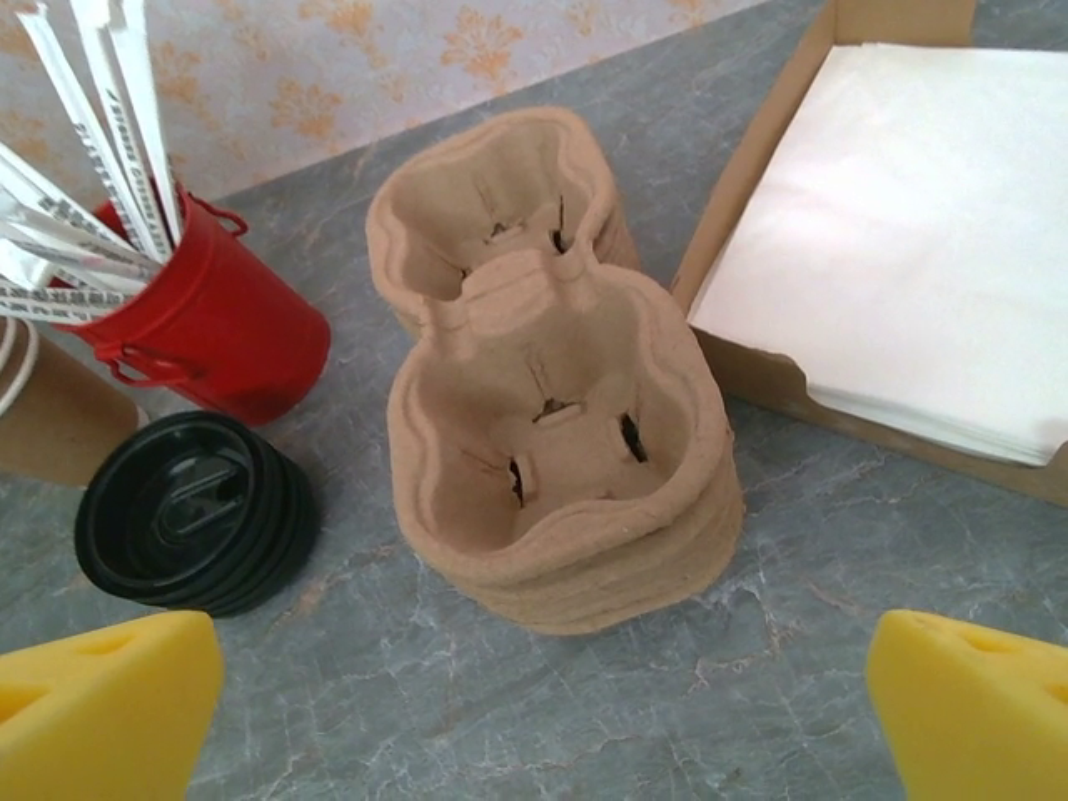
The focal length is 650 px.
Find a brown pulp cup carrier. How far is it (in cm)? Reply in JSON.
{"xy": [521, 182], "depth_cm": 30.8}
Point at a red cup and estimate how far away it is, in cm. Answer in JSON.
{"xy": [217, 332], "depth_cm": 33.7}
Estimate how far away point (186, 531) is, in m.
0.306
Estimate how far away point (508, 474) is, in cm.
23.9
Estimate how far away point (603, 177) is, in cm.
25.1
